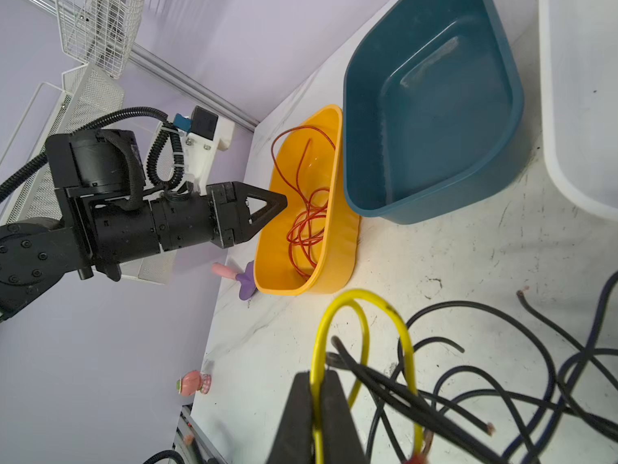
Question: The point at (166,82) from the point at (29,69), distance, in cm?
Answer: 25.6 cm

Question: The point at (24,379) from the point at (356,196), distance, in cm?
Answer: 65.7 cm

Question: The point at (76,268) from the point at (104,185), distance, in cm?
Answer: 7.2 cm

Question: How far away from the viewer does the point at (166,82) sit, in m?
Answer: 0.710 m

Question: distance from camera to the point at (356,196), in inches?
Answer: 11.5 in

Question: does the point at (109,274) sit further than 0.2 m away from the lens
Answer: yes

